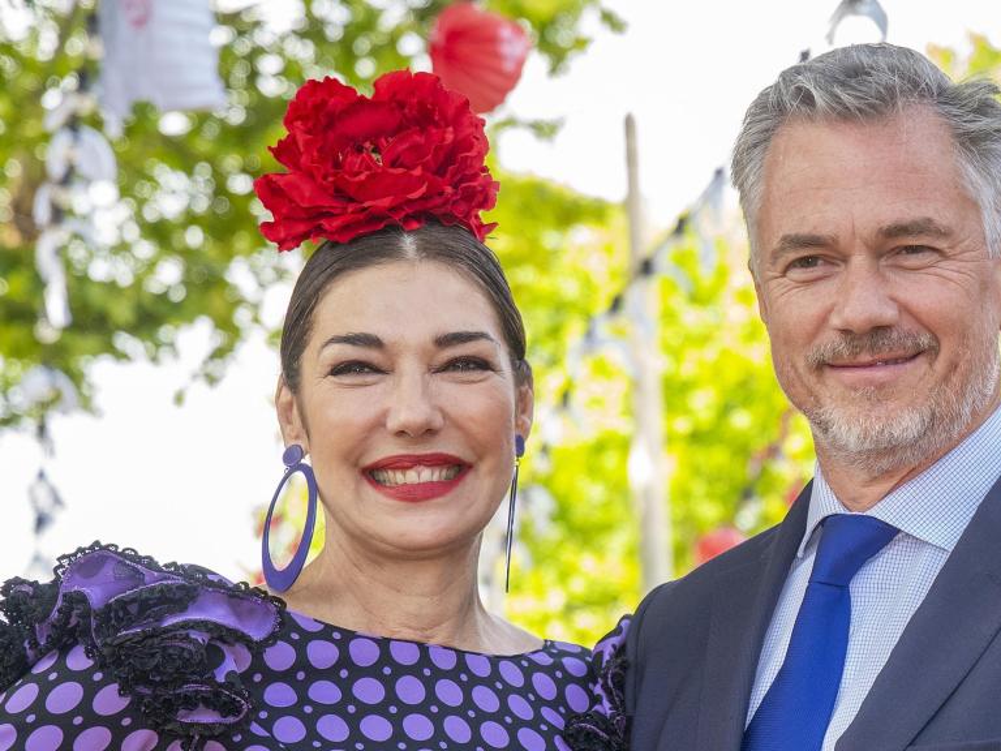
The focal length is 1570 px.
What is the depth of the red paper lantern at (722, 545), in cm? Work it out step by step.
Endpoints: (695, 563), (744, 537)
Physical size: about 33.9 cm
Size in the image = sqrt((744 - 695)^2 + (563 - 537)^2) = 55 px
Depth = focal length * physical size / size in the image = 1570 * 33.9 / 55 = 967.7 cm
